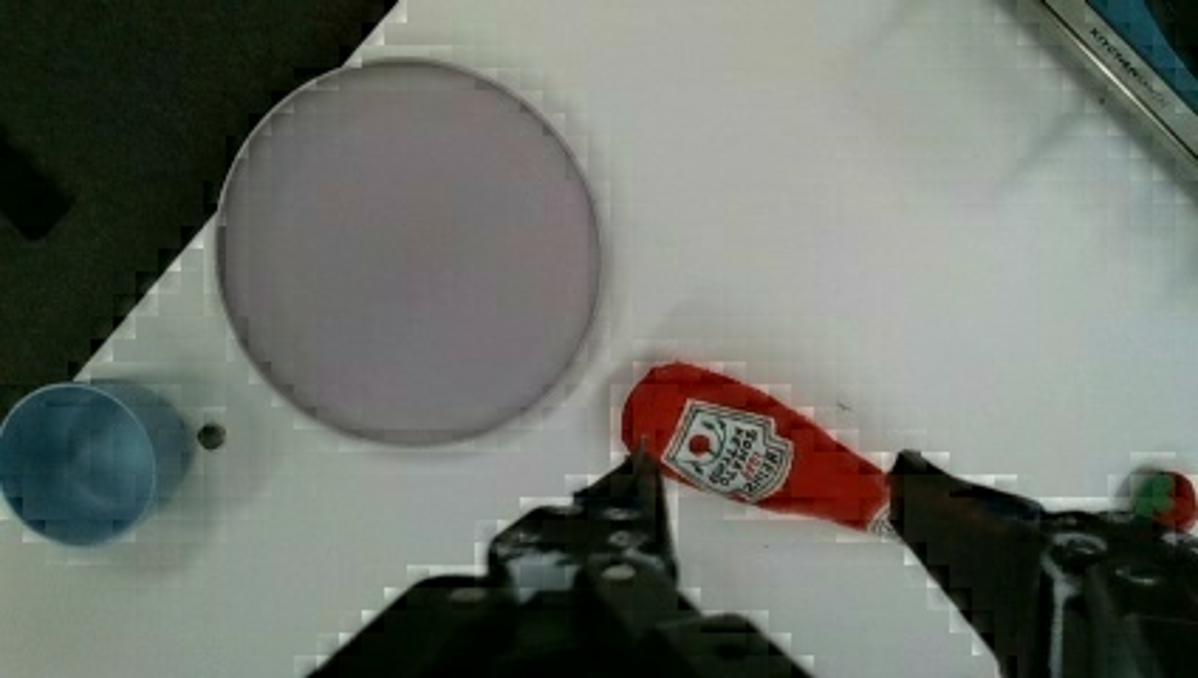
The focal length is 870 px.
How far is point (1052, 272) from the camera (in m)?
0.601
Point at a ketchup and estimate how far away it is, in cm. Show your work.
Pixel: (750, 456)
Edges: (739, 501), (777, 398)
Size in the image = sqrt((777 - 739)^2 + (501 - 398)^2) = 110 px
Real size: about 7.0 cm
Depth = focal length * real size / size in the image = 870 * 7.0 / 110 = 55.4 cm
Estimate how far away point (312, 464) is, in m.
0.561
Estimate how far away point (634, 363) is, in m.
0.581
